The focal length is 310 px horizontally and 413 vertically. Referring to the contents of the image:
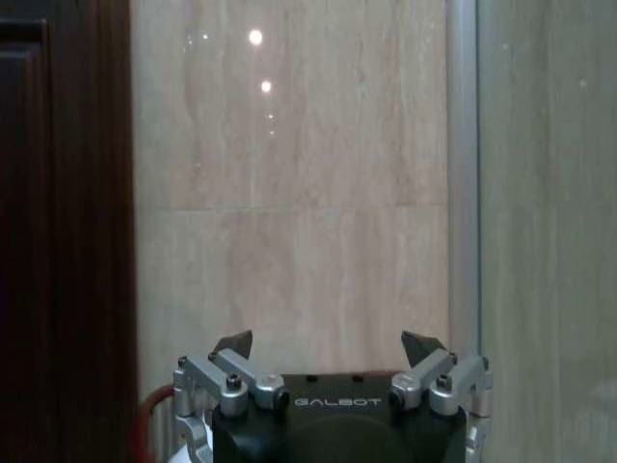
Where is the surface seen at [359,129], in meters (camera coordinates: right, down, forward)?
(0.077, -0.130, 0.512)

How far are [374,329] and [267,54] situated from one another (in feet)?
1.238

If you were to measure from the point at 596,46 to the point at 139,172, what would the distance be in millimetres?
768

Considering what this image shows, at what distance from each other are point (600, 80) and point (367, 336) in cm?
50.6

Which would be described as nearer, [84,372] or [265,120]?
[265,120]

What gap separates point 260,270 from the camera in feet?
1.649

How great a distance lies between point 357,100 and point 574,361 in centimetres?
47.1

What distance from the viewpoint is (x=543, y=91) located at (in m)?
0.528

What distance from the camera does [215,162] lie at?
1.629ft

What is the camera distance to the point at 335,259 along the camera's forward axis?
20.10 inches

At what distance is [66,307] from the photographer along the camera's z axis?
0.579 meters

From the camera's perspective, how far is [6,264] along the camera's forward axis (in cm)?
57.1

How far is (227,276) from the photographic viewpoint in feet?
1.637

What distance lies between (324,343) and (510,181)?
0.365 m

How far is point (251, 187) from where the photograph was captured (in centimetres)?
50.1

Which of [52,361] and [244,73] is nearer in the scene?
[244,73]

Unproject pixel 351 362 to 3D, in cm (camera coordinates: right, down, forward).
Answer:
(6.5, 15.6, 51.3)

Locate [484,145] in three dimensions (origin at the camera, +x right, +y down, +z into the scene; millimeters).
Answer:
(271, -107, 489)

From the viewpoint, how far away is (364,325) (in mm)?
514

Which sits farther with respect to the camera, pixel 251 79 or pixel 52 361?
pixel 52 361

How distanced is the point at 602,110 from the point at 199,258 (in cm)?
69.1
